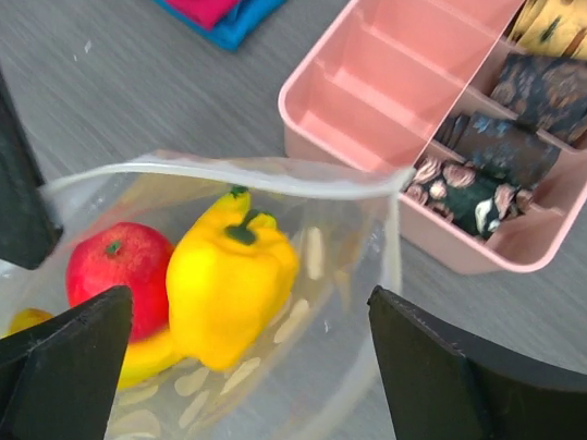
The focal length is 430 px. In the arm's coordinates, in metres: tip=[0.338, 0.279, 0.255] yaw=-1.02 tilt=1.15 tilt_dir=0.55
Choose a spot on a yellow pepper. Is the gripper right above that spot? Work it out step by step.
Yellow pepper: pixel (234, 265)
Going straight down, the gripper lands at: (251, 327)
Offset right in the image ≈ -0.009 m
Offset up in the image ≈ 0.033 m
Image right, in the arm's axes = (cos(yaw), sin(yaw)) = (cos(-1.02), sin(-1.02)) = (0.523, -0.852)
Image up, in the arm's axes = (-sin(yaw), cos(yaw)) = (0.852, 0.523)
Move = offset right * image right + offset up * image up = -0.009 * (0.523, -0.852) + 0.033 * (0.852, 0.523) = (0.023, 0.025) m
New position = tip + move = (0.338, 0.279) + (0.023, 0.025) = (0.361, 0.304) m
Length of the move = sqrt(0.023^2 + 0.025^2) = 0.034 m
Lined up (within 0.02 m)? 0.034 >= 0.02, so no
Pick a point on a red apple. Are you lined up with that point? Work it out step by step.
Red apple: pixel (130, 254)
Going straight down, the gripper lands at: (251, 327)
Offset right in the image ≈ -0.076 m
Offset up in the image ≈ 0.046 m
Image right, in the arm's axes = (cos(yaw), sin(yaw)) = (cos(-1.02), sin(-1.02)) = (0.523, -0.852)
Image up, in the arm's axes = (-sin(yaw), cos(yaw)) = (0.852, 0.523)
Move = offset right * image right + offset up * image up = -0.076 * (0.523, -0.852) + 0.046 * (0.852, 0.523) = (-0.001, 0.089) m
New position = tip + move = (0.338, 0.279) + (-0.001, 0.089) = (0.337, 0.368) m
Length of the move = sqrt((-0.001)^2 + 0.089^2) = 0.089 m
Lined up (within 0.02 m)? 0.089 >= 0.02, so no
